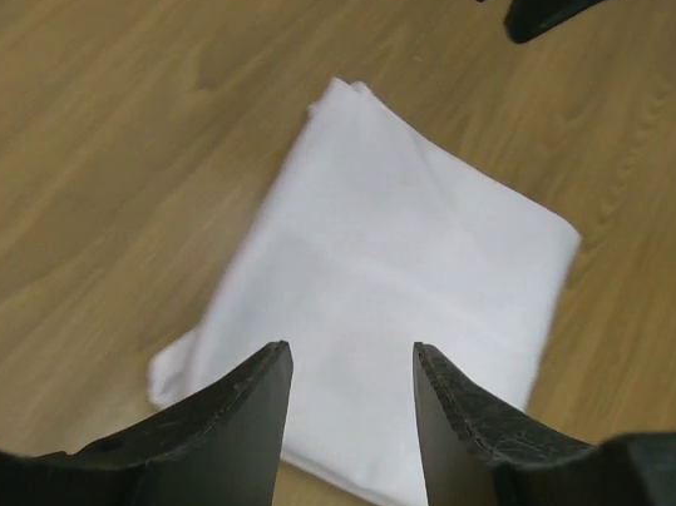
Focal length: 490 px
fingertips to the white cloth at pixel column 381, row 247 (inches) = 6.0
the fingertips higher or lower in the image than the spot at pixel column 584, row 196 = lower
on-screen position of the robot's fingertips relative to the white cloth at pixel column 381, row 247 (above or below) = below
